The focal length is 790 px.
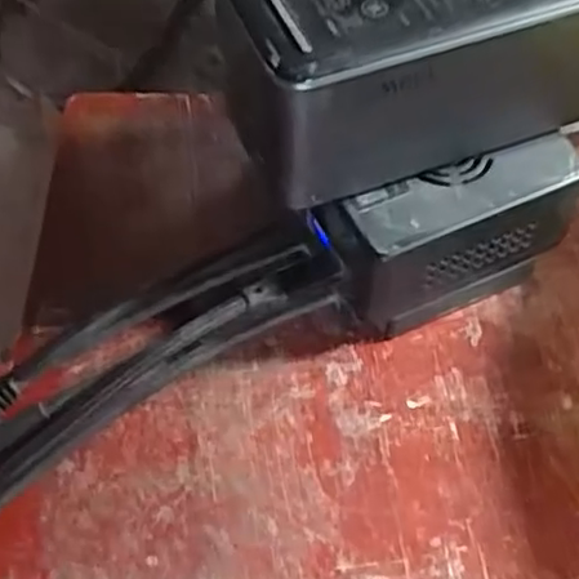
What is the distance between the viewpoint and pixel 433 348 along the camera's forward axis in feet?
0.86

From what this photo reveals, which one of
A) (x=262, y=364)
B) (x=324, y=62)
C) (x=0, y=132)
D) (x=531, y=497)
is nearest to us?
(x=324, y=62)

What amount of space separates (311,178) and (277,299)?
0.04m

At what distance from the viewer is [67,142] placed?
319mm

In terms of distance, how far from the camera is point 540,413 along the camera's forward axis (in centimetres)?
25.0

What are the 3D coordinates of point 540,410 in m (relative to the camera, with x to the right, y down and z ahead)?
(0.080, 0.039, 0.251)

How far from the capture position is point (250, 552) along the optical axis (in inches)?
8.83

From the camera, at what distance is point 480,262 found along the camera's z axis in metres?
0.25

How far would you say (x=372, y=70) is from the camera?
0.20m

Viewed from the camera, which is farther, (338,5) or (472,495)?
(472,495)

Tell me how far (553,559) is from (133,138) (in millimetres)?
219

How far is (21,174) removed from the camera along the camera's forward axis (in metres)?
1.25

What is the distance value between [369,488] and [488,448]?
4.0 cm

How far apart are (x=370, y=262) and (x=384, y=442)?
0.06 metres

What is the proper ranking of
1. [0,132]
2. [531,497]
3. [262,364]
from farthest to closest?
[0,132]
[262,364]
[531,497]

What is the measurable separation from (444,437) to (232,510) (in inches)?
2.74

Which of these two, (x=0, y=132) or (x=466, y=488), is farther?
(x=0, y=132)

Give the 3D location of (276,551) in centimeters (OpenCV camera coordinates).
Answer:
(-0.4, 7.6, 22.4)

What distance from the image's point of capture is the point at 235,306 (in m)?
0.24

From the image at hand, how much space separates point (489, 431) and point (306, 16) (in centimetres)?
13.4

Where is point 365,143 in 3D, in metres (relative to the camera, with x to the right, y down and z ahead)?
(0.021, -0.039, 0.220)

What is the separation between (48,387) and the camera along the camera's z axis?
0.824ft

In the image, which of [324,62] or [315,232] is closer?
[324,62]
